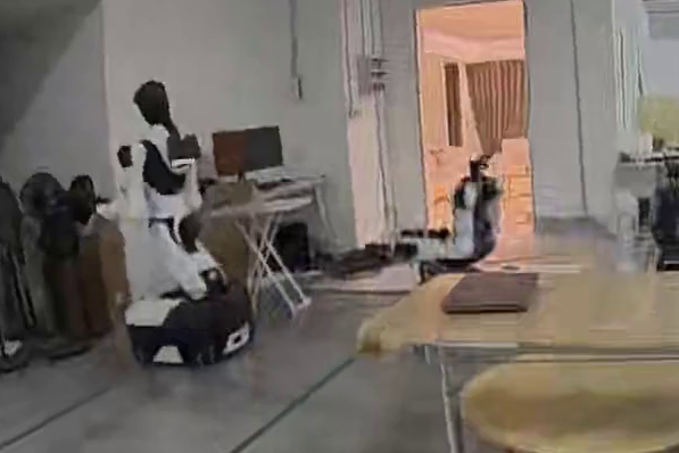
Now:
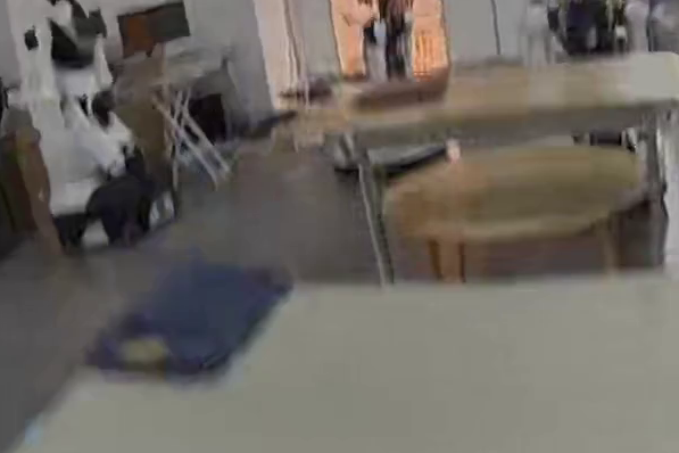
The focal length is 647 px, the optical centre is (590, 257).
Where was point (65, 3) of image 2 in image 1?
[162, 127]
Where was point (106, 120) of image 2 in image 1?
[191, 244]
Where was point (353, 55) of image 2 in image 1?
[440, 201]
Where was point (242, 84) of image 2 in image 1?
[330, 219]
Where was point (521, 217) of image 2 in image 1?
[601, 435]
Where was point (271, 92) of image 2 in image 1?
[357, 232]
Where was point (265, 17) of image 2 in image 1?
[358, 157]
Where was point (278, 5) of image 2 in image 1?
[371, 145]
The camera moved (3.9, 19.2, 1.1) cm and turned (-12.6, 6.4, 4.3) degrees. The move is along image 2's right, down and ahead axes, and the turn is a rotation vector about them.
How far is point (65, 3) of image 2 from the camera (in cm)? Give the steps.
Match in image 1: (162, 127)
Lens distortion: too large to triangulate
Estimated depth ≈ 246.0 cm
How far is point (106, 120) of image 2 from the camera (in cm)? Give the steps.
Match in image 1: (191, 244)
Lens distortion: too large to triangulate
Estimated depth ≈ 283.5 cm
